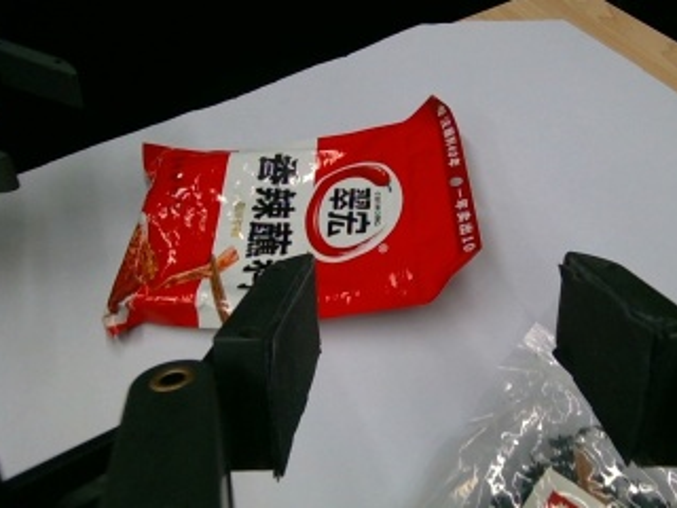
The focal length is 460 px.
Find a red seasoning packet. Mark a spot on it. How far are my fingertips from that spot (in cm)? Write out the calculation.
Where the fingertips would meet: pixel (435, 281), depth ~ 11.2 cm
Red seasoning packet: pixel (358, 197), depth ~ 29.0 cm
Forward = object depth - fingertip depth = 29.0 - 11.2 = 17.8 cm
Right of the fingertips ~ -3.4 cm
Down from the fingertips ~ -4.2 cm
Straight-line distance = sqrt(forward**2 + right**2 + down**2) = sqrt(17.8**2 + (-3.4)**2 + (-4.2)**2) = 18.6 cm
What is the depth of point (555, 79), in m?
0.358
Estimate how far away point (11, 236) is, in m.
0.314
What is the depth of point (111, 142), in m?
0.361
